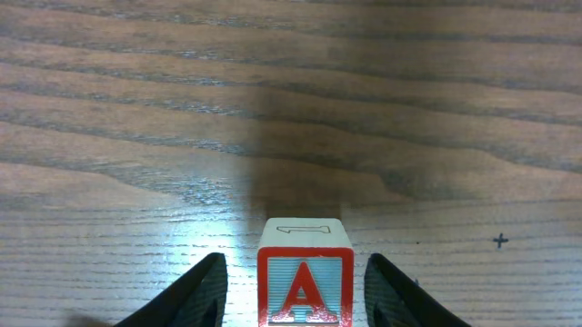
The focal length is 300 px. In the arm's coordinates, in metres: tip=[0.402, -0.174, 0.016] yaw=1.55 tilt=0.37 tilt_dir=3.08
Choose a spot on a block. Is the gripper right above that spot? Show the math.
Block: pixel (305, 283)
Going straight down, the gripper lands at: (289, 268)
Error right in the image ≈ 0.005 m
Error up in the image ≈ -0.002 m
Image right, in the arm's axes = (cos(yaw), sin(yaw)) = (cos(1.55), sin(1.55)) = (0.021, 1.000)
Image up, in the arm's axes = (-sin(yaw), cos(yaw)) = (-1.000, 0.021)
Move = error right × image right + error up × image up = 0.005 × (0.021, 1.000) + (-0.002) × (-1.000, 0.021) = (0.002, 0.005) m
Target = tip + move = (0.402, -0.174) + (0.002, 0.005) = (0.404, -0.169) m
Length of the move = √(0.002² + 0.005²) = 0.005 m
Lined up (within 0.02 m)? 0.005 < 0.02, so yes
